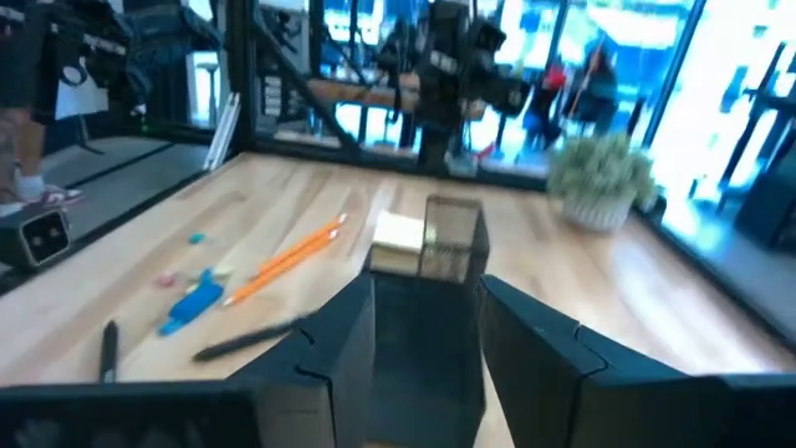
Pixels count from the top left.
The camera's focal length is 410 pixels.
Input: To line the black pen at (108, 354) up vertically with the orange pencil at (246, 290) in the picture, must the black pen at (108, 354) slide to the right?
Output: yes
Input: If the image is given a quarter turn clockwise, would the orange pencil at (246, 290) end up below or above the black pen at (108, 354)?
Output: below
